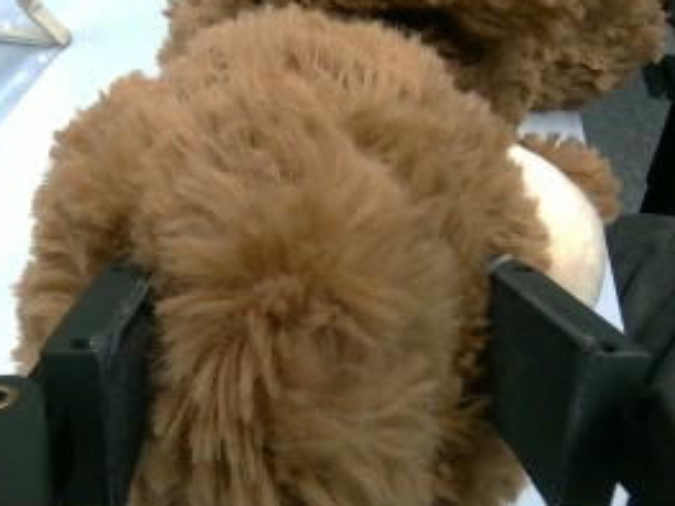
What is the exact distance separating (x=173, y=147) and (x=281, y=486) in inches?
2.11

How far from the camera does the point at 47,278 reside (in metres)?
0.095

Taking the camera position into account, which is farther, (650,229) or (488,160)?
(650,229)

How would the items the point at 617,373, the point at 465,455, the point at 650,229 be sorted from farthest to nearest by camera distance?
the point at 650,229, the point at 465,455, the point at 617,373

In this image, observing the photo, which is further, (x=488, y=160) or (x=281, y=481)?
(x=488, y=160)

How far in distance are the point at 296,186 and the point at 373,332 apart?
0.078 ft

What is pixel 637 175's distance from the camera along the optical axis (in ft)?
3.941

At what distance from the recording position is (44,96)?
0.275 meters

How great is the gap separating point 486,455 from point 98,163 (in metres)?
0.082

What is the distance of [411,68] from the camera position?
0.329ft

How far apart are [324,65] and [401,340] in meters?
0.049

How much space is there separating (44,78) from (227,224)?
0.265 m

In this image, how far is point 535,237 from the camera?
0.362ft

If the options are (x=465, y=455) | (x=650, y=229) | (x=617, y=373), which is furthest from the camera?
(x=650, y=229)

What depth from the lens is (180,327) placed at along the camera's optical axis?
0.253 ft

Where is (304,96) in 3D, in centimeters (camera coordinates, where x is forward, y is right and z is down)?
(9.1, -0.6, -2.5)

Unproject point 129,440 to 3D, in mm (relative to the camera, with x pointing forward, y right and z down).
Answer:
(73, -28, 26)

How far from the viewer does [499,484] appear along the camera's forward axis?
9.7 cm

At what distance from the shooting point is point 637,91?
4.466ft

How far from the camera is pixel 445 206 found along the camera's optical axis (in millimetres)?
92

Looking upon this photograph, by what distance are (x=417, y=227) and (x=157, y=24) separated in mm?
289

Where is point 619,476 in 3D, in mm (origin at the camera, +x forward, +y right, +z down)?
(74, 35, 28)
